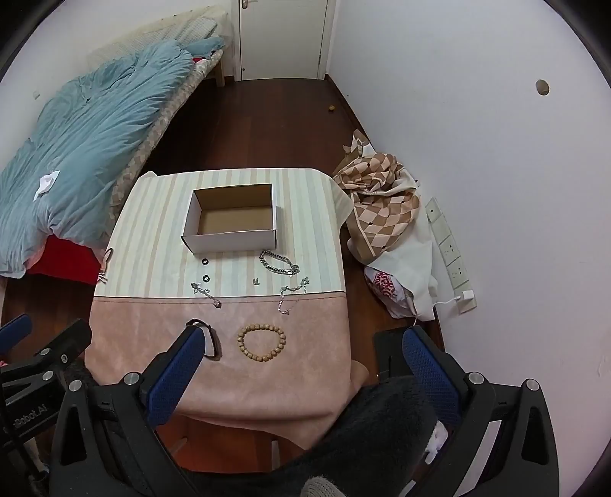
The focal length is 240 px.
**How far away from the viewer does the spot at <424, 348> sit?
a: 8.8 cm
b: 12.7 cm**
a

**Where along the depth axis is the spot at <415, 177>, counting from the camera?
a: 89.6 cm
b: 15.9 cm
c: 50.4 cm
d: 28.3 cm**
a

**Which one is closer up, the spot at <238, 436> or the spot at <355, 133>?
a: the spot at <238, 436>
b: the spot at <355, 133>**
a

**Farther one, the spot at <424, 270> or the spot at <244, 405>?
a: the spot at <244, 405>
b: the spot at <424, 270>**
b

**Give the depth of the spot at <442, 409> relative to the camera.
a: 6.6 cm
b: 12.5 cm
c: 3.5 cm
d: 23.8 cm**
a

